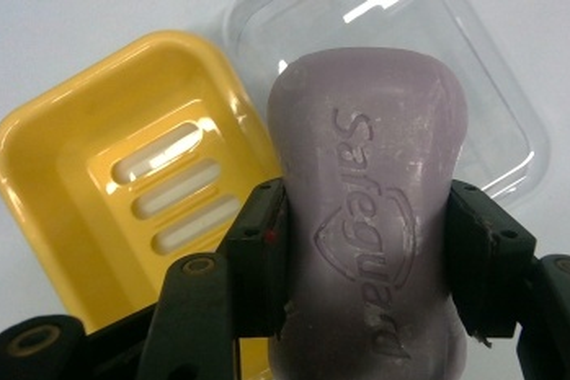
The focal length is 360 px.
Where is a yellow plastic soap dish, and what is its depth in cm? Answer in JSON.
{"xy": [133, 159], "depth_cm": 15.0}
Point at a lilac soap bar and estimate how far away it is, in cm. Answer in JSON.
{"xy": [366, 113], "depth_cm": 6.7}
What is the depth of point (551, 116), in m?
0.157
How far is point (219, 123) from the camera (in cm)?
14.6
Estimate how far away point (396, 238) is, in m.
0.069
